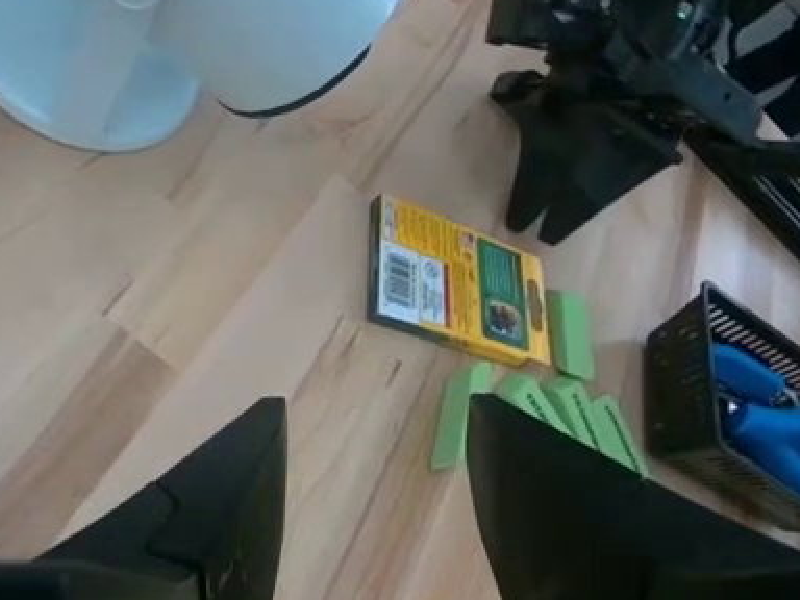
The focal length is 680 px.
the box near (455,284) side relative to gripper (left/right)	right
approach-axis distance from the fingertips to the box near (455,284)	247 millimetres
